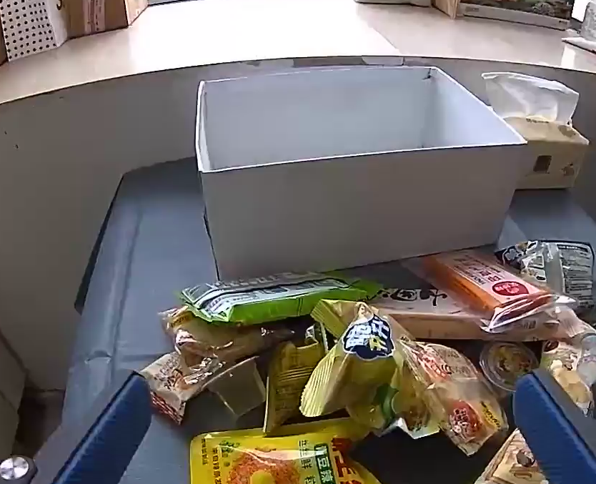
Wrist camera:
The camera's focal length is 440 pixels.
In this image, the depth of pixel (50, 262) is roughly 63.9 cm.
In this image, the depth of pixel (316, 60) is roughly 50.3 cm.
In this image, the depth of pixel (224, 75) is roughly 49.9 cm.
